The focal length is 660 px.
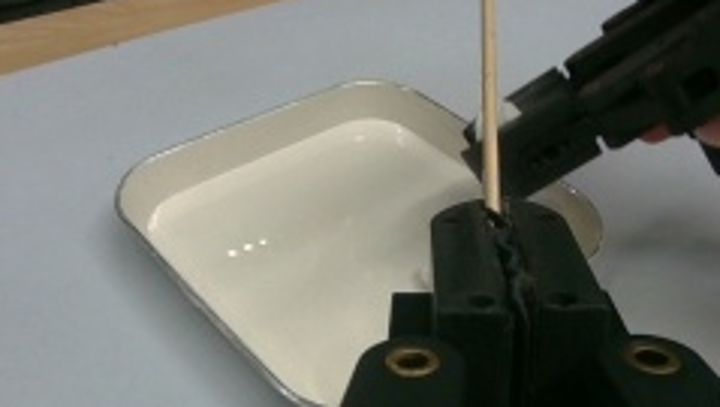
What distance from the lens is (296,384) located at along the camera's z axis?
0.703 ft

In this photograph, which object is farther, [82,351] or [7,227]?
[7,227]

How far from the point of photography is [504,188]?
0.216 metres

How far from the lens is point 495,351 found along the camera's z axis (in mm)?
76

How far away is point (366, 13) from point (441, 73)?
0.084 metres

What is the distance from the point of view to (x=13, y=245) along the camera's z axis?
0.857 ft

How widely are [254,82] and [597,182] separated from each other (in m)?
0.185

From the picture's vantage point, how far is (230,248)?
0.262 metres

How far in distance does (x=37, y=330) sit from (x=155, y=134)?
117mm

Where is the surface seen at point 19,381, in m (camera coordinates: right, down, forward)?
(-0.107, 0.056, 0.216)

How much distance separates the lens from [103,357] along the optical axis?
223 millimetres

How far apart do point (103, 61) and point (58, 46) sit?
0.235 feet

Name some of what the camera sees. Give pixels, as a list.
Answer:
- thin wooden skewer (486, 40)

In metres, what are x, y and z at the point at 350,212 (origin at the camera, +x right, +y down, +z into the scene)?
(-0.003, 0.004, 0.281)

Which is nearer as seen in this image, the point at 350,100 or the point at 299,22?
the point at 350,100

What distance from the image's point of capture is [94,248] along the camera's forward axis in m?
0.262

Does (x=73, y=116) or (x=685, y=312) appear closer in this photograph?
(x=685, y=312)

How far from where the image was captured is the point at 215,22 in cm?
41.0
